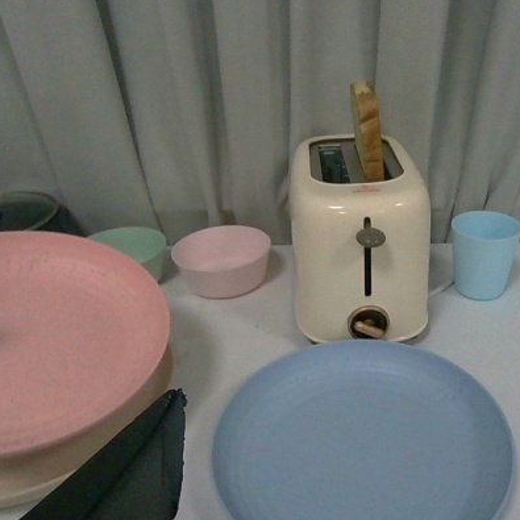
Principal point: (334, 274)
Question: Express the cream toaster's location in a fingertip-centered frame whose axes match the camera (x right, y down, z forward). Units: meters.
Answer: 0.012, -0.059, 0.347

